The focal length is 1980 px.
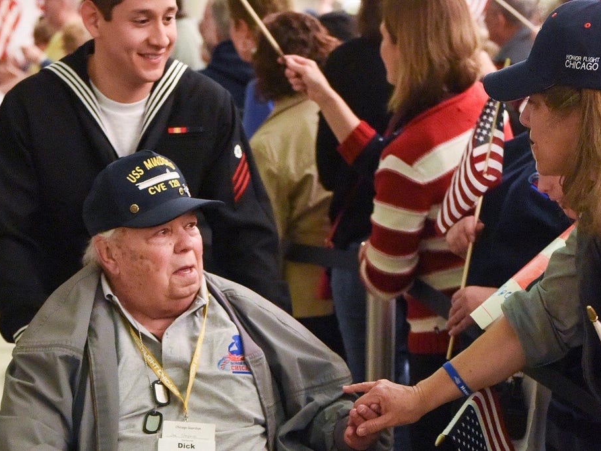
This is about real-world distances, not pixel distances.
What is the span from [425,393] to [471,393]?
144 mm

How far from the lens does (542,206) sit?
5.95 m

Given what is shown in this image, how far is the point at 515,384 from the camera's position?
5.90m

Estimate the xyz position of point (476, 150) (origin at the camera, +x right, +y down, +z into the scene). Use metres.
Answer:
(0.55, -0.23, 6.15)

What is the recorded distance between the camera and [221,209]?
253 inches

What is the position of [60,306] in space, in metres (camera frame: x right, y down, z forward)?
(-0.66, 0.22, 5.45)

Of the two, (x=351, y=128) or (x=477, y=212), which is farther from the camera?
(x=351, y=128)

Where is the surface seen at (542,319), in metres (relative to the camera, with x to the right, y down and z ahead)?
(0.60, 0.23, 4.91)

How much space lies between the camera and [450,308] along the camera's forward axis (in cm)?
634

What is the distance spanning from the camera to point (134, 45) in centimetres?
600

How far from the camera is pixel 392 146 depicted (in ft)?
21.8

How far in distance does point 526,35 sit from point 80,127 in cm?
508

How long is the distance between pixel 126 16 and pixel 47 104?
0.38 m

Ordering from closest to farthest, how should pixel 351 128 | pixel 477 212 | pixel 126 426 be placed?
pixel 126 426, pixel 477 212, pixel 351 128

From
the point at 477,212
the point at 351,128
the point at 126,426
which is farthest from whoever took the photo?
the point at 351,128

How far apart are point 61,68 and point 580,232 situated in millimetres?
2185

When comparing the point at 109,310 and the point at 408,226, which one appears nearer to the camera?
the point at 109,310

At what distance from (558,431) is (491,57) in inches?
252

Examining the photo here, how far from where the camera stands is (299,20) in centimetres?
886

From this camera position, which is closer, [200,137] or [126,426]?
[126,426]

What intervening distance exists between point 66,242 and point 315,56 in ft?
9.42

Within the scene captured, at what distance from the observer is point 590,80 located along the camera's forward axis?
13.9 ft

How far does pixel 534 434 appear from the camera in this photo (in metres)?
5.66
